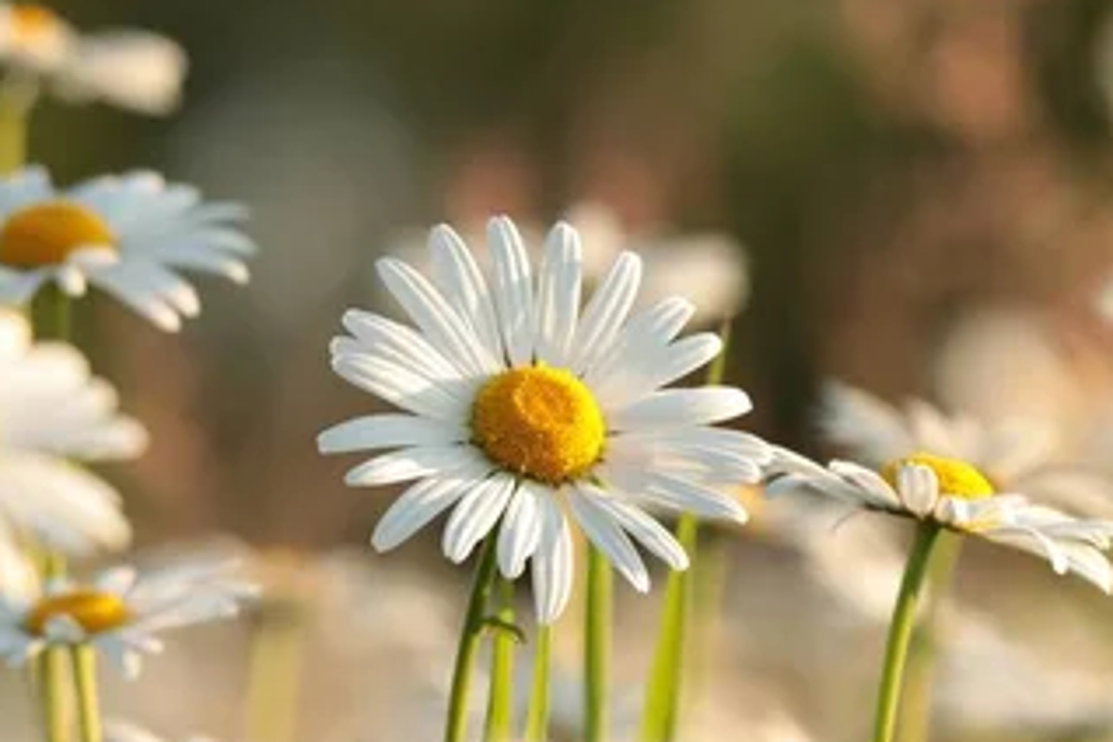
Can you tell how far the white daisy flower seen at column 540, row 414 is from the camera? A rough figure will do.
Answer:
0.46 meters
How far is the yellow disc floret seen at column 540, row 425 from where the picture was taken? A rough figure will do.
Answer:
0.46 meters
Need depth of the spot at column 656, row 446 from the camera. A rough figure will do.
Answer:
0.46 meters
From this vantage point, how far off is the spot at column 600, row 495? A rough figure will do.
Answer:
0.46 meters
